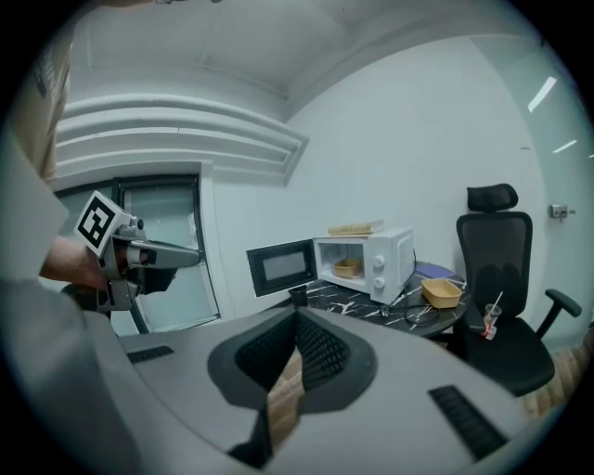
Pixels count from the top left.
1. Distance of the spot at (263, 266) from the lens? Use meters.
I'd estimate 0.656 m.
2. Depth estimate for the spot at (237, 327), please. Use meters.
Somewhere near 0.071 m.
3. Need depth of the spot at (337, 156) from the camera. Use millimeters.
Its depth is about 1181 mm.
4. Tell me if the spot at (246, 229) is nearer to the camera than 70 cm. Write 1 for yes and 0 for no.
0
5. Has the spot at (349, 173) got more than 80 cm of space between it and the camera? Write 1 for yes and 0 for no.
1
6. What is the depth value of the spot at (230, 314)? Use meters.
I'd say 1.254 m.
